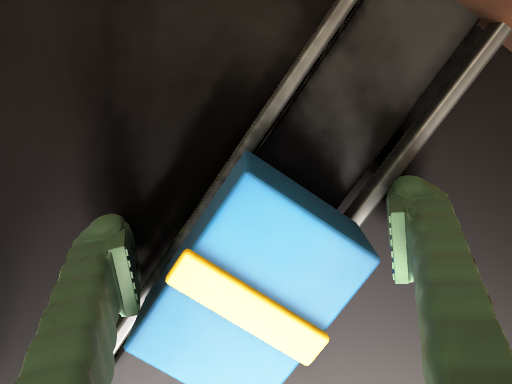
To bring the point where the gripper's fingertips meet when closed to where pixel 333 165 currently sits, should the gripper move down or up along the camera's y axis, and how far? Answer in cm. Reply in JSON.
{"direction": "up", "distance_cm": 3.4}

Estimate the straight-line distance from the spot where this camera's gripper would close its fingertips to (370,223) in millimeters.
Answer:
59

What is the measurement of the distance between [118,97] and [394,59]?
0.132m

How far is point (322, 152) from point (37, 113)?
5.55 inches

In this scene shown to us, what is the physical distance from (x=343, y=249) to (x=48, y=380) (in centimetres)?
10.8

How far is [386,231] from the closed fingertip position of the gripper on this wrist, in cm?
6.8

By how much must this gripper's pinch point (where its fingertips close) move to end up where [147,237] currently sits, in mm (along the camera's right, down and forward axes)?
(-60, 3, 14)

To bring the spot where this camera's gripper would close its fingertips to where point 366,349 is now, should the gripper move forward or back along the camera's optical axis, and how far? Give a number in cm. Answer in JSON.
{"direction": "forward", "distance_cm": 3.3}

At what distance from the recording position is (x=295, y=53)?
0.223 meters

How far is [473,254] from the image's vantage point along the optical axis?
9.88 inches

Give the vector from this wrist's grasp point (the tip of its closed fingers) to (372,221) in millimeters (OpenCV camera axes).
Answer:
(59, -6, 13)

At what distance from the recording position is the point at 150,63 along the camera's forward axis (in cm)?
22.3

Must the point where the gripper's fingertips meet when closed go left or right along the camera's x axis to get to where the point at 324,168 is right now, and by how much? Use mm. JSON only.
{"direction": "right", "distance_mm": 31}

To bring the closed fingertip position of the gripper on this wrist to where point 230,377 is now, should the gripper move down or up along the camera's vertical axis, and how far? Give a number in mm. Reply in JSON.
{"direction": "down", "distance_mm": 55}

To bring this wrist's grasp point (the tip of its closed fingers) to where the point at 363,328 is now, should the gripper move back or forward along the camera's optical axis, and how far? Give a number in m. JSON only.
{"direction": "forward", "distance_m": 0.029}

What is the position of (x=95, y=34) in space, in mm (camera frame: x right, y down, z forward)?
(-75, -74, 219)

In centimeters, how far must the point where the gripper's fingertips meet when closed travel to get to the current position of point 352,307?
7.1

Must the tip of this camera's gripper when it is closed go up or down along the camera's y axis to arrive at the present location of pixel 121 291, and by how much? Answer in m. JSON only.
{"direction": "down", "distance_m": 0.021}

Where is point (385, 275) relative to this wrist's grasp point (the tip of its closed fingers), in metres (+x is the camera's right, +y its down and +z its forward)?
(0.068, 0.024, 0.021)

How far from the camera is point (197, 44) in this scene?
22.1 cm
